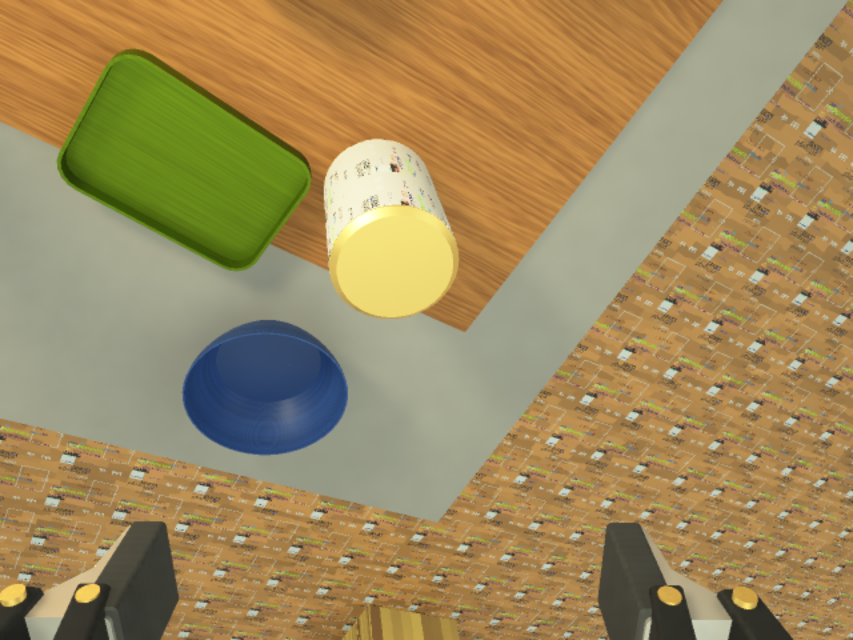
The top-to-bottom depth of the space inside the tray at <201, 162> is 11 millimetres.
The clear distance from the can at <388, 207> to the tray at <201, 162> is 10 millimetres.
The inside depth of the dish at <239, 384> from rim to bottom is 42 millimetres.
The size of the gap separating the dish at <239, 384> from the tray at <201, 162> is 41 millimetres.
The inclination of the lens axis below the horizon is 54 degrees.
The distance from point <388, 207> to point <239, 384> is 255 millimetres.
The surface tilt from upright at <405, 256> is 90 degrees.
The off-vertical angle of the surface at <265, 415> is 30 degrees.
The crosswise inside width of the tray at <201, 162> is 93 millimetres.
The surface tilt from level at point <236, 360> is 0 degrees.
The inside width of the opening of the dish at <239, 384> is 119 millimetres.
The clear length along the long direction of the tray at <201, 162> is 131 millimetres.
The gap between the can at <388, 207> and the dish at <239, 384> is 74 millimetres.
